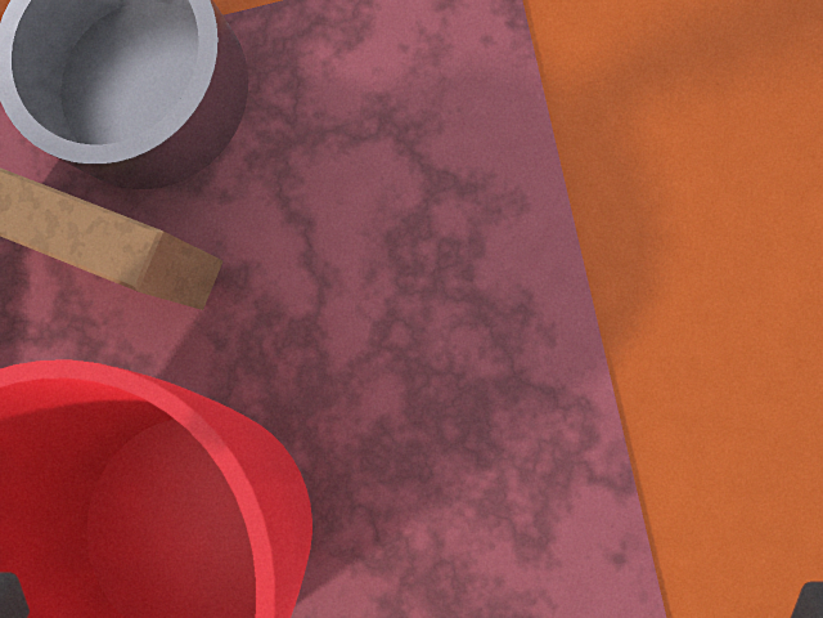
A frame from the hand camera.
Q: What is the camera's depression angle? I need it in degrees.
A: Around 81°
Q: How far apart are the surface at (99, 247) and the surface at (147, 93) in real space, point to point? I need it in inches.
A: Around 2 in
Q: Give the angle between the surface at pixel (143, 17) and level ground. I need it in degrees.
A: Around 0°
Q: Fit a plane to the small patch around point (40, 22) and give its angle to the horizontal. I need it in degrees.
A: Around 89°
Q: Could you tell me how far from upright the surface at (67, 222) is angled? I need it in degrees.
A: Around 90°
